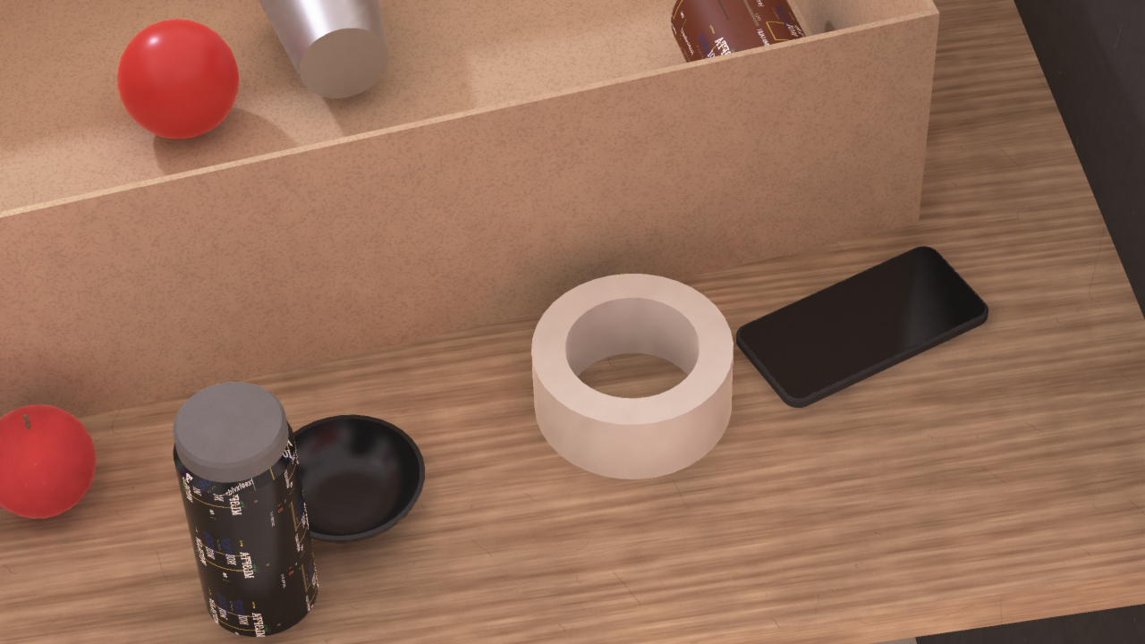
The phone at (x=860, y=326) and the jar at (x=245, y=508) sit about 0.4 metres from each other.
Looking at the phone at (x=860, y=326) and the jar at (x=245, y=508), the camera sits closer to the jar.
The distance between the lens and the bowl at (x=357, y=477) is 1.5 metres.
The camera is separated from the spot at (x=800, y=30) by 1.6 metres.
As the crow flies, the spot at (x=996, y=468) to the bowl at (x=357, y=477) is 0.4 metres.
Taking depth into account, the spot at (x=783, y=426) and the spot at (x=488, y=101) are 0.3 metres apart.
From the viewpoint of this photo, the spot at (x=377, y=103) is 1.7 metres away.
By my estimate, the spot at (x=996, y=468) is 1.5 metres from the camera.
